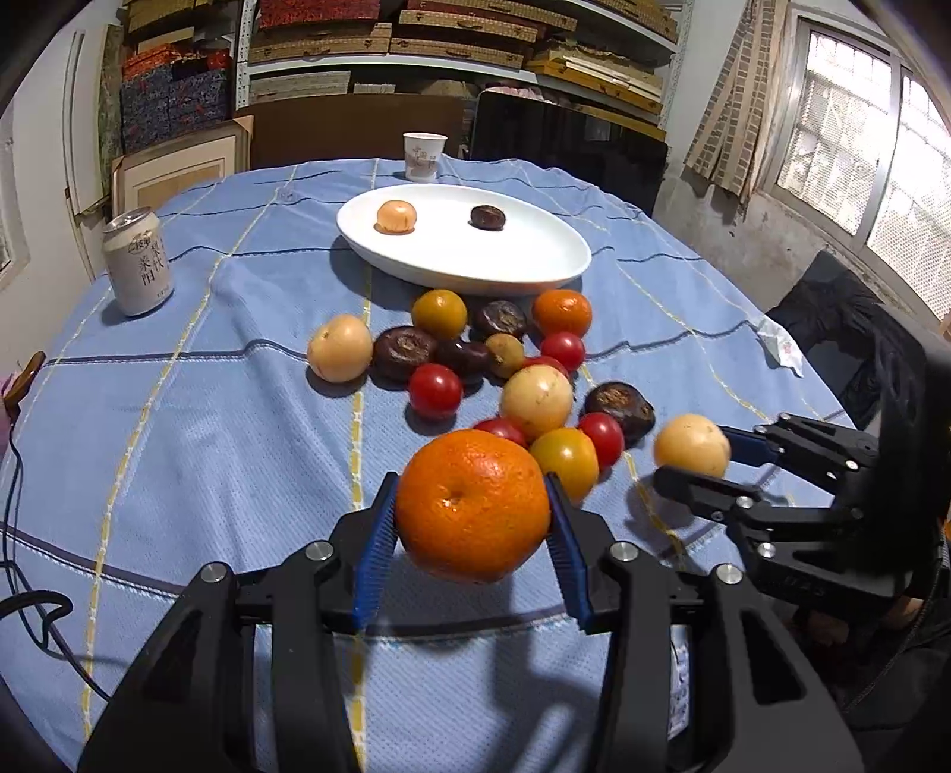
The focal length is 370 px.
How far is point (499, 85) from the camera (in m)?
1.129
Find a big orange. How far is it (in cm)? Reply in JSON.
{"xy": [474, 514], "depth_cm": 9.0}
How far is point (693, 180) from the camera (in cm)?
131.8
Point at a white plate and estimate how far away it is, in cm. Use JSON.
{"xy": [536, 253], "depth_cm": 37.6}
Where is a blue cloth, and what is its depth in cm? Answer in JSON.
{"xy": [176, 439], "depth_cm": 16.2}
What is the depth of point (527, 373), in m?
0.190
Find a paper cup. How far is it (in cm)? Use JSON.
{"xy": [421, 146], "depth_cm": 50.0}
